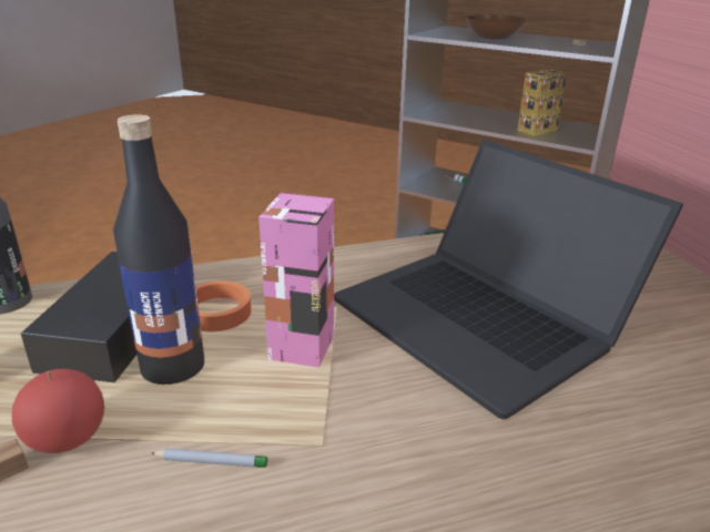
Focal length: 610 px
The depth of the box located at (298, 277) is 688 mm.
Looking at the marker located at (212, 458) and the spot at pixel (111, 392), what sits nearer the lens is the marker located at (212, 458).
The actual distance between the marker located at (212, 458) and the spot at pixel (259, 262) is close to 425 mm.
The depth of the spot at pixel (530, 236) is 875 mm.
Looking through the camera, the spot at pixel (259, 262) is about 981 mm away.
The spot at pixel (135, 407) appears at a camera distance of 679 mm.
